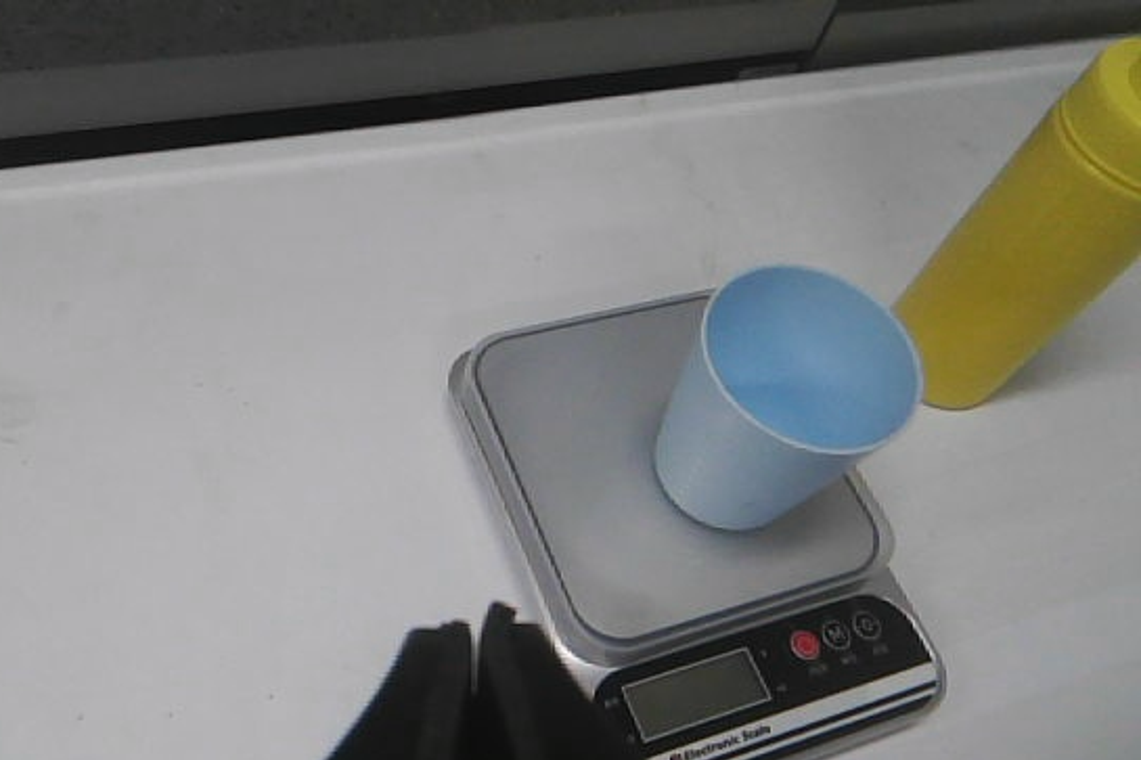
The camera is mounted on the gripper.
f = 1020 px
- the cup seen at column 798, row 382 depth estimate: 38 centimetres
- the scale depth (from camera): 39 centimetres
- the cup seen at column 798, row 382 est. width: 7 centimetres
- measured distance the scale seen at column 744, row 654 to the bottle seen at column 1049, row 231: 20 centimetres
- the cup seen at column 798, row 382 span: 10 centimetres
